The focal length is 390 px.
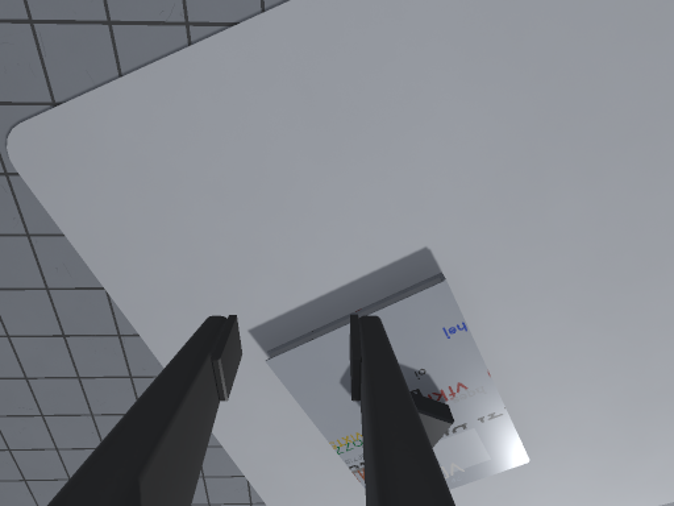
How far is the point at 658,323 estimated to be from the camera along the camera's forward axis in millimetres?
246

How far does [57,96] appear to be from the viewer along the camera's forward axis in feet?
0.594

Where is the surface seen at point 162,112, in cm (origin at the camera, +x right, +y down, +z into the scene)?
(-8.2, -6.6, 18.5)

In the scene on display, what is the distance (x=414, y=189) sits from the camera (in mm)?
204

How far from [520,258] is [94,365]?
26.9 centimetres

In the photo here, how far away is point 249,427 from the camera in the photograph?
0.903 feet

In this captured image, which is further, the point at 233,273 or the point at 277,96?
the point at 233,273

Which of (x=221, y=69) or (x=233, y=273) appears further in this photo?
(x=233, y=273)

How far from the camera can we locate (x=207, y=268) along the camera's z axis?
0.220 meters

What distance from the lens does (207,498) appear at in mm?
308

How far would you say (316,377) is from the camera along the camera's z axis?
0.245m

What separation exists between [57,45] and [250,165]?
0.096 m

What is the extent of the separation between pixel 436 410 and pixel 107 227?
0.720 ft

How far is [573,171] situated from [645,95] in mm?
45

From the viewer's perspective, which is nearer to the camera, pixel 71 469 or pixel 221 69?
pixel 221 69

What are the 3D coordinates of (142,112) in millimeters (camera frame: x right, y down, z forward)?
(-92, -66, 184)

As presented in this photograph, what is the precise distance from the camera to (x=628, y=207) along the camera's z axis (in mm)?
212
